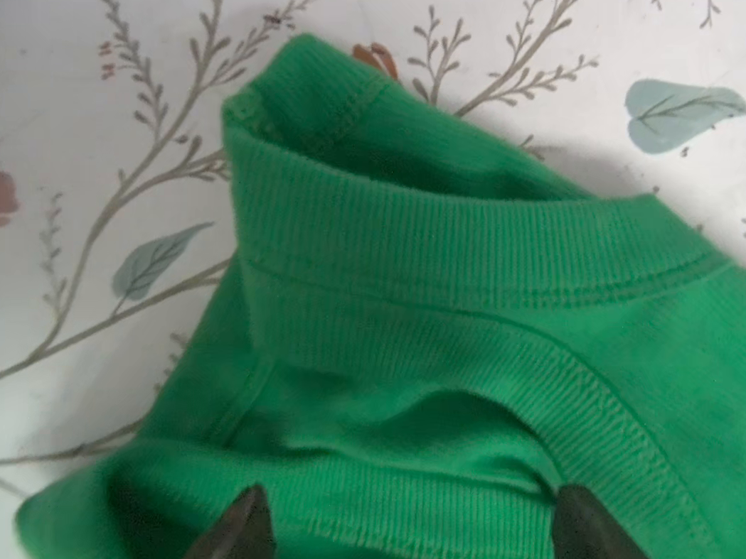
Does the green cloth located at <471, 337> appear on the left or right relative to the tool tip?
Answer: The answer is right.
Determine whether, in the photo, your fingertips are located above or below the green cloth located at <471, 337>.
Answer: The fingertips appear below the green cloth located at <471, 337> in the photo.
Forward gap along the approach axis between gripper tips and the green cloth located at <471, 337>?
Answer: About 0.03m, forward only.
